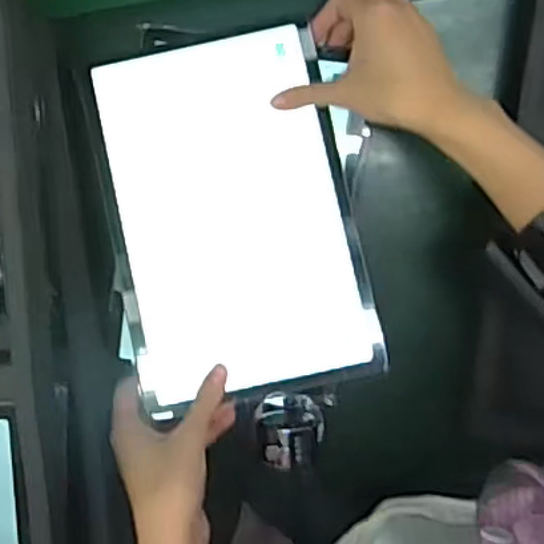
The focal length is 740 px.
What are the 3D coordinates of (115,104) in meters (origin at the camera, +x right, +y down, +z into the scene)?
(-0.111, -0.119, 0.512)

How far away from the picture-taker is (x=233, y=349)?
0.522 m

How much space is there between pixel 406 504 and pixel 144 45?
37.1 centimetres

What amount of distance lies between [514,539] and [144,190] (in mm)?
327

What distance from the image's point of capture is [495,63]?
554mm

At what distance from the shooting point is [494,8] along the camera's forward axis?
21.36 inches

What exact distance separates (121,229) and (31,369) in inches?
5.44

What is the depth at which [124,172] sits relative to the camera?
0.514m

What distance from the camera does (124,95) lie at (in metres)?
0.513

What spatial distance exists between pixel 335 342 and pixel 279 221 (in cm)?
9.3

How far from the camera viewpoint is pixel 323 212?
0.520 meters

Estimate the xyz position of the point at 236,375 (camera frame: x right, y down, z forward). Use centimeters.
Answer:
(-2.6, 7.0, 51.7)

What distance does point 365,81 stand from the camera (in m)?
0.474

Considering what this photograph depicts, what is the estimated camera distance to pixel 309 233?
52.3 cm

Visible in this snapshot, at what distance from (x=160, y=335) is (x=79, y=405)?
71 millimetres

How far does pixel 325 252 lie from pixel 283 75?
0.420 feet

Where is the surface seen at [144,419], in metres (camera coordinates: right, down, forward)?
(-0.087, 0.098, 0.507)

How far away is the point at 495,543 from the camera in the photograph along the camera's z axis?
0.471 metres
